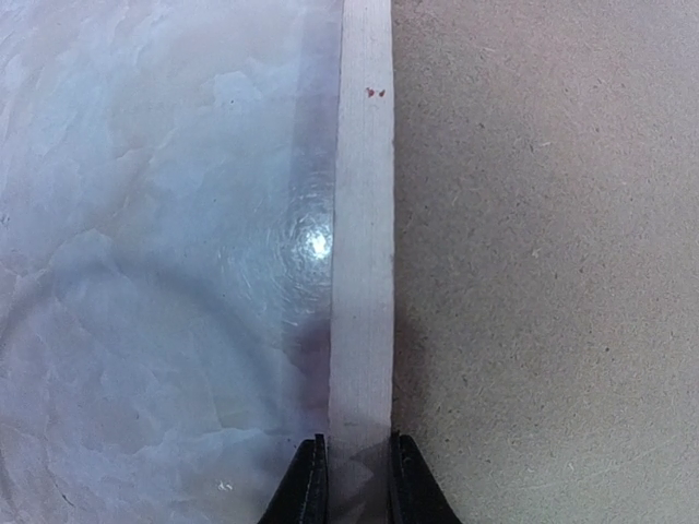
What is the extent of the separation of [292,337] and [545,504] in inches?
4.01

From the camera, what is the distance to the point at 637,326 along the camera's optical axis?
0.108 meters

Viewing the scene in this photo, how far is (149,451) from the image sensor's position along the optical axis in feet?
0.340

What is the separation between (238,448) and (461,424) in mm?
67

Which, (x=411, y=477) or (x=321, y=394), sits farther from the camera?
(x=321, y=394)

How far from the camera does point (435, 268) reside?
110 millimetres

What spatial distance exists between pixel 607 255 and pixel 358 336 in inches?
3.45

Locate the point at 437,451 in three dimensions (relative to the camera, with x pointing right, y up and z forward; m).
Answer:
(0.026, -0.056, 0.103)

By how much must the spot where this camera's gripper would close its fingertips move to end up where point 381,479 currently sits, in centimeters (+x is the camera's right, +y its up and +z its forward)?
(0.7, -0.7, -0.3)

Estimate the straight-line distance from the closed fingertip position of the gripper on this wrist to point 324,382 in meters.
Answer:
0.023

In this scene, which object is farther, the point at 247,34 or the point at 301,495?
the point at 247,34

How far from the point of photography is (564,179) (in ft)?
0.374

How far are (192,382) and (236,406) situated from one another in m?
0.015

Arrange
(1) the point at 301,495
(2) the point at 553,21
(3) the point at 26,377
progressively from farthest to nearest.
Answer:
(2) the point at 553,21
(3) the point at 26,377
(1) the point at 301,495

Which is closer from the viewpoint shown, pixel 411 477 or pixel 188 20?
pixel 411 477

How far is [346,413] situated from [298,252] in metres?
0.048

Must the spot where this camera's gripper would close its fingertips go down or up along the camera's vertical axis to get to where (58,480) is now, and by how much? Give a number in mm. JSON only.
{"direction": "down", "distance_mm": 32}

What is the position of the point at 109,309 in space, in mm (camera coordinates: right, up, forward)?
(-79, -15, 109)

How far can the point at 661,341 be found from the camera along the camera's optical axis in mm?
108

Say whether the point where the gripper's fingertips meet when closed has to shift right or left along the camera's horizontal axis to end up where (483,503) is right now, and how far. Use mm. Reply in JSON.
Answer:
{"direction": "right", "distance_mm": 40}

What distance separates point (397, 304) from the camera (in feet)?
0.359

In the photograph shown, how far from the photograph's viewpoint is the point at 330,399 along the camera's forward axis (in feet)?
0.339

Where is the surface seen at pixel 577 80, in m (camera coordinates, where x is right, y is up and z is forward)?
(0.088, 0.071, 0.120)

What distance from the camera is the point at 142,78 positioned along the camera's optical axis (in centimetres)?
11.9

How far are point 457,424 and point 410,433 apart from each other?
0.56 inches

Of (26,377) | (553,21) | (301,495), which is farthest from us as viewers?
(553,21)

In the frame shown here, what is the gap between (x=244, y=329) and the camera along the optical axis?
4.34 inches
